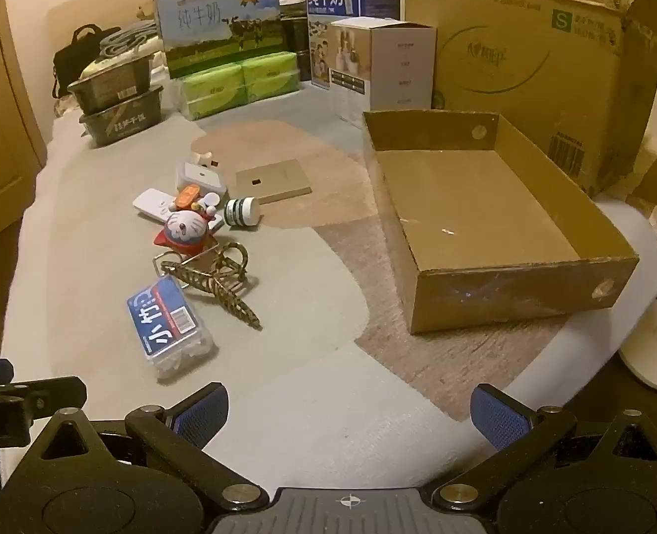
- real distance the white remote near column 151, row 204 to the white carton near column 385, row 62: 397 millimeters
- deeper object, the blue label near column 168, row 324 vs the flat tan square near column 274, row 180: The flat tan square
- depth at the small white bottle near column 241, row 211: 392 millimeters
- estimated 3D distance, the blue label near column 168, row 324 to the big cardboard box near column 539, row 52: 532 millimeters
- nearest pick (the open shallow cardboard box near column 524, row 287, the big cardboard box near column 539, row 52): The open shallow cardboard box
